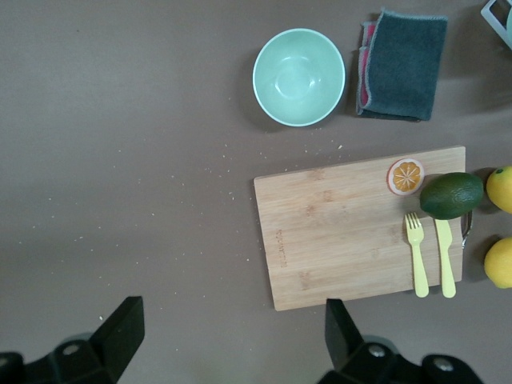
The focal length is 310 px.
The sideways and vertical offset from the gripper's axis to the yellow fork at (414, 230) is 0.265 metres right and 0.037 metres down.
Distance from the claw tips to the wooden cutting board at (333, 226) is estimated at 0.358 metres.
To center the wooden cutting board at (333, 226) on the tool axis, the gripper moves 0.135 metres right and 0.031 metres down.
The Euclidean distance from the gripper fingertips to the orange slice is 0.402 metres.
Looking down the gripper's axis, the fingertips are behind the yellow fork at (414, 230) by 0.325 metres.
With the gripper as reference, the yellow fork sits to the right.
